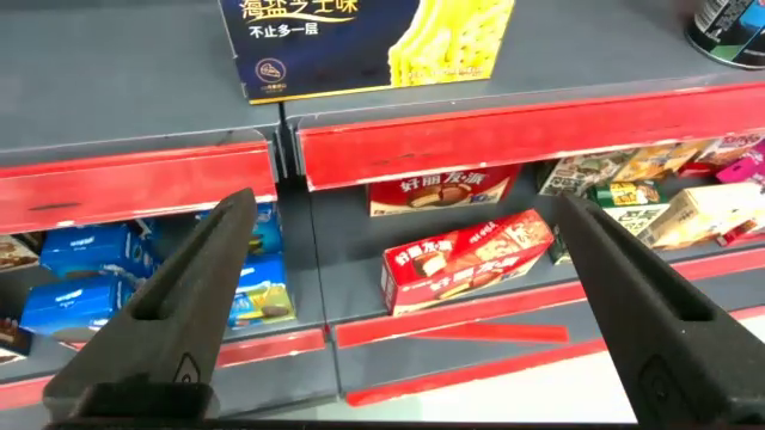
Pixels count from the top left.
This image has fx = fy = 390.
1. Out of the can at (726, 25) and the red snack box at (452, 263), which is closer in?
can
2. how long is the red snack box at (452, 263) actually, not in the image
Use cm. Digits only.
24.8
